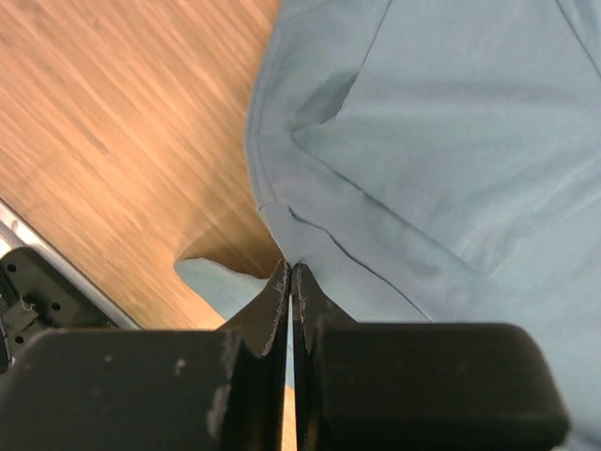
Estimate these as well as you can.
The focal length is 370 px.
### Could you estimate how far the table at x=122, y=141 is from the camera? Answer in cm.
around 25.2 centimetres

### Is the spot at x=295, y=80 or the spot at x=541, y=433 the nearer one?
the spot at x=541, y=433

### What's the spatial distance between the table at x=122, y=141 and the spot at x=295, y=80? Answer in cm.
around 12.5 centimetres

### What's the distance to the grey-blue t-shirt at x=451, y=150 from the camera position? Answer in cm.
around 25.6 centimetres

### Camera-to-spot at x=490, y=153 range? Answer in cm.
around 25.7 centimetres

